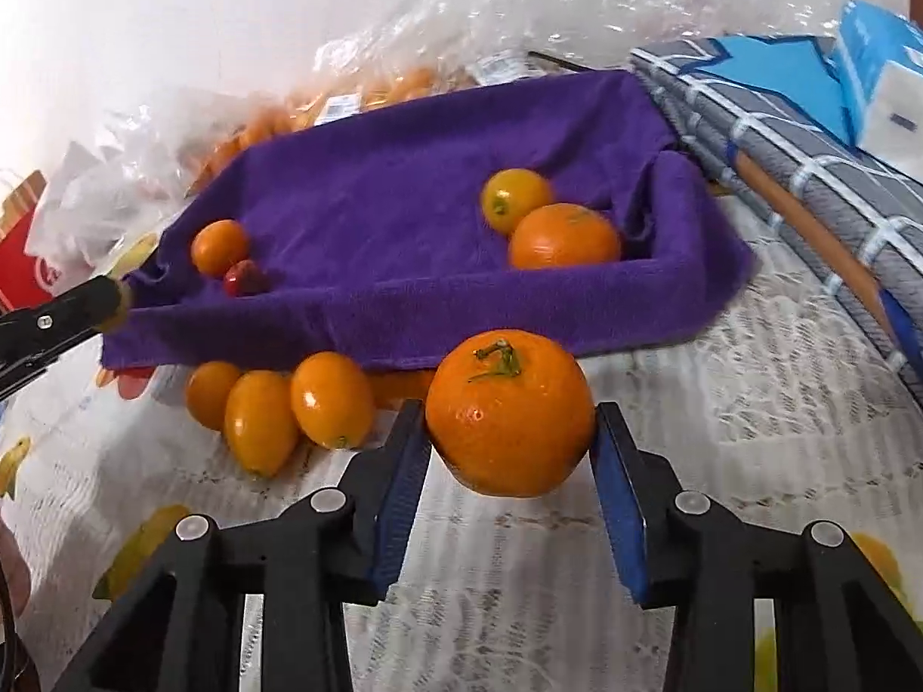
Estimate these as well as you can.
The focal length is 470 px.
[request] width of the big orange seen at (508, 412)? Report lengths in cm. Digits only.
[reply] 3.9
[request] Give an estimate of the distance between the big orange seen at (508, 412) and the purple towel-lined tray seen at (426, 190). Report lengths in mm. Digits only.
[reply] 204
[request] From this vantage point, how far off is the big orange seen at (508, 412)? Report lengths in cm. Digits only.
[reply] 10.0
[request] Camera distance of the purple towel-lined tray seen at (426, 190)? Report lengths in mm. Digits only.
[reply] 276
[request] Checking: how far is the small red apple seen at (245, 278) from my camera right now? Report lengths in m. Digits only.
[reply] 0.226
